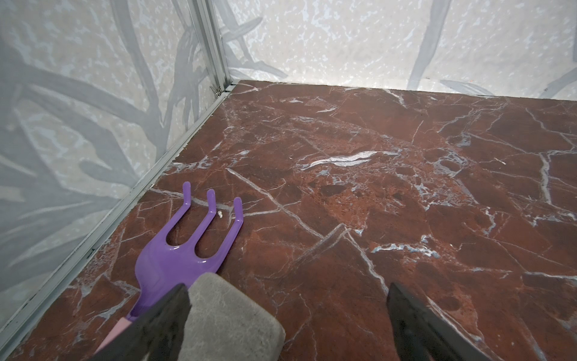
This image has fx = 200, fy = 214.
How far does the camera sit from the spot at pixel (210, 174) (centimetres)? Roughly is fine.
25 centimetres
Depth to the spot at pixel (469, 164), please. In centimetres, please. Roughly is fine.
24 centimetres
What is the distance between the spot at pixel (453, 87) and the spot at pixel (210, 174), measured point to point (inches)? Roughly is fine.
17 inches
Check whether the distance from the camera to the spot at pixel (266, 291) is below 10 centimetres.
no
